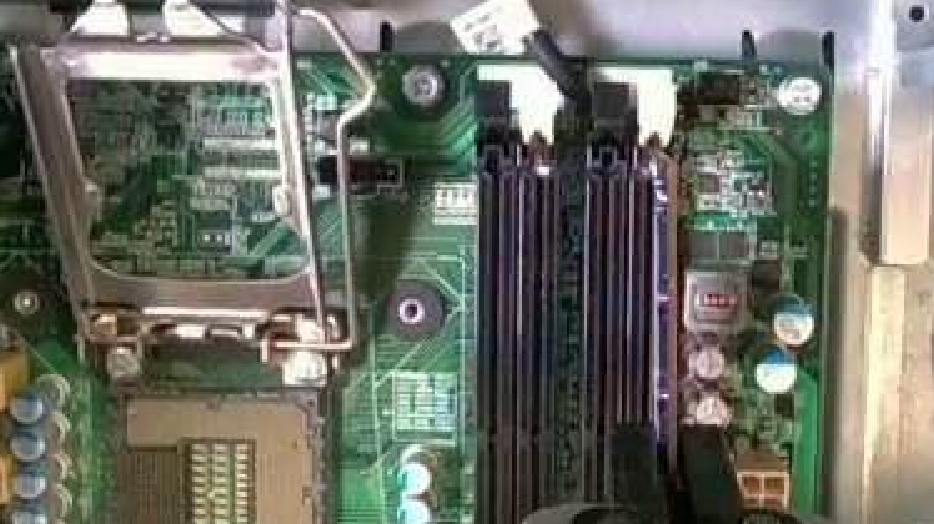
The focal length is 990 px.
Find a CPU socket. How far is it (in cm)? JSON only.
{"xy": [211, 487], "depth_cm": 19.3}
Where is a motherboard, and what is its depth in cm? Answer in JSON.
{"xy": [400, 402], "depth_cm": 19.4}
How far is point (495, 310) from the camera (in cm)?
18.7
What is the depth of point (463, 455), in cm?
19.5
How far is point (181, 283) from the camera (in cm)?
18.4
